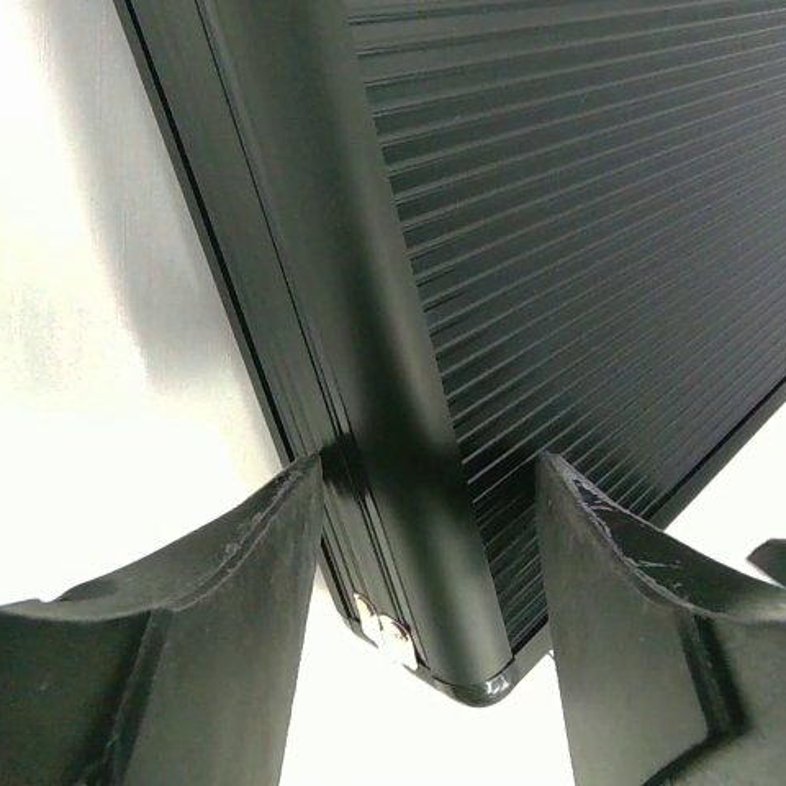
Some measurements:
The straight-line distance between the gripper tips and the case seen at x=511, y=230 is 5.8 cm.
